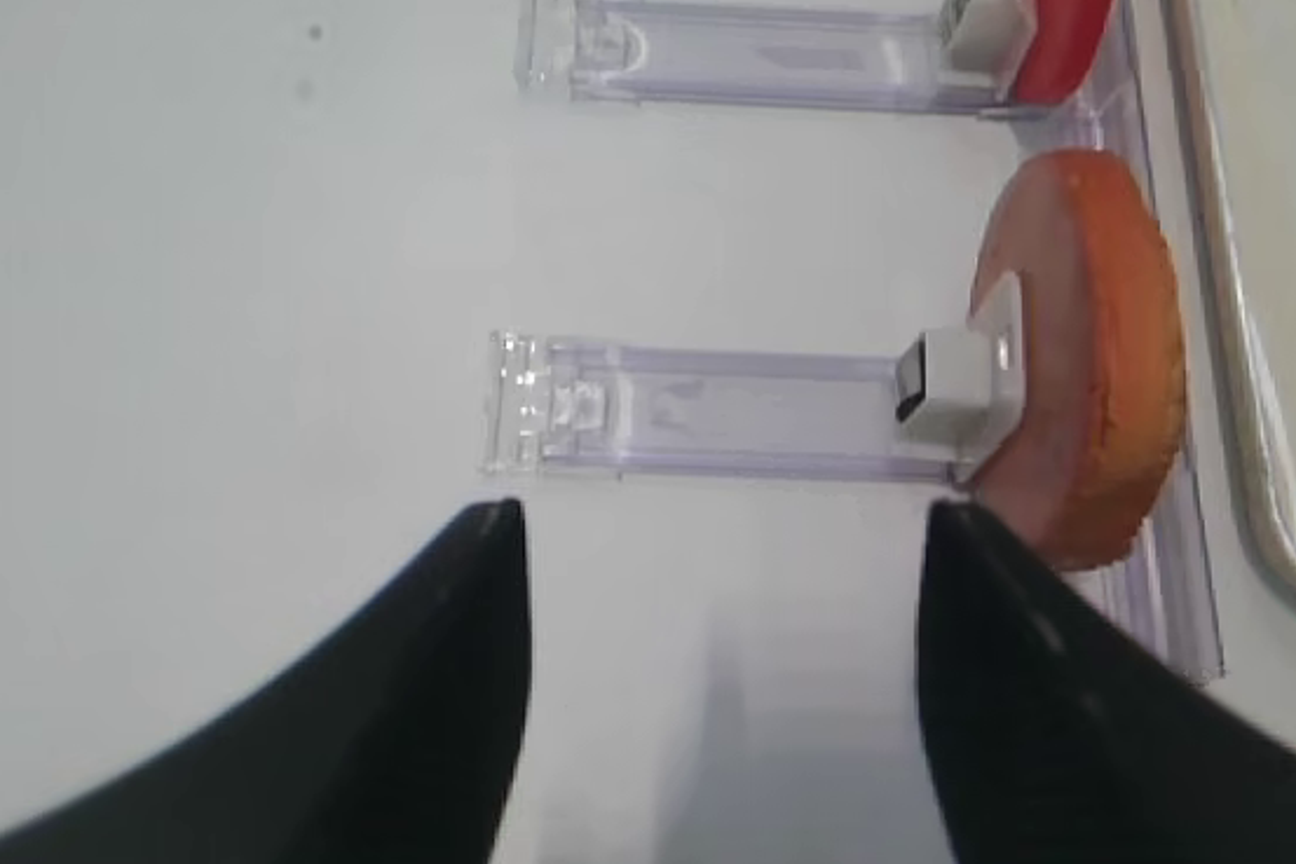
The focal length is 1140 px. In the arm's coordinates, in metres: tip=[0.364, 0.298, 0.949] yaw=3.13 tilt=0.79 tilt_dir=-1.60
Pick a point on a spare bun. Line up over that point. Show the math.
Spare bun: at (1095, 359)
Going straight down, the gripper lands at: (706, 681)
Gap right in the image ~ 0.073 m
Gap up in the image ~ 0.051 m
Image right, in the arm's axes = (cos(yaw), sin(yaw)) = (cos(3.13), sin(3.13)) = (-1.000, 0.012)
Image up, in the arm's axes = (-sin(yaw), cos(yaw)) = (-0.012, -1.000)
Move = gap right * image right + gap up * image up = 0.073 * (-1.000, 0.012) + 0.051 * (-0.012, -1.000) = (-0.074, -0.050) m
Target = tip + move = (0.364, 0.298) + (-0.074, -0.050) = (0.290, 0.248) m
Length of the move = sqrt((-0.074)**2 + (-0.050)**2) = 0.089 m
Lined up to begin with (within 0.02 m)? 0.089 >= 0.02, so no
